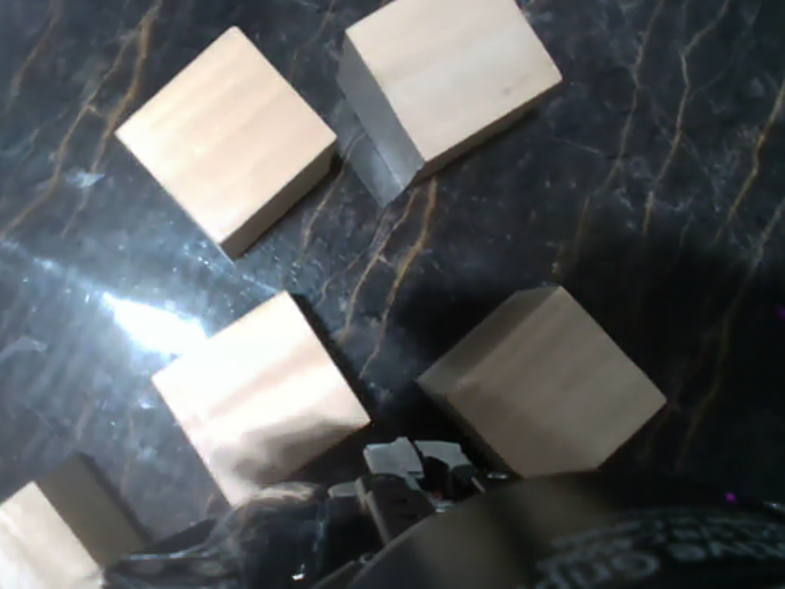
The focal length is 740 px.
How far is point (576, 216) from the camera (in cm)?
33.5
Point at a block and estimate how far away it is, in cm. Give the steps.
Position in the image: (229, 138)
Endpoints: (173, 196), (291, 88)
Apparent size = sqrt((291 - 173)**2 + (196 - 88)**2) = 160 px
True size ~ 6.0 cm
Depth = focal length * true size / apparent size = 740 * 6.0 / 160 = 27.8 cm
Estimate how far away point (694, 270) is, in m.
0.335
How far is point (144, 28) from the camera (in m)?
0.335
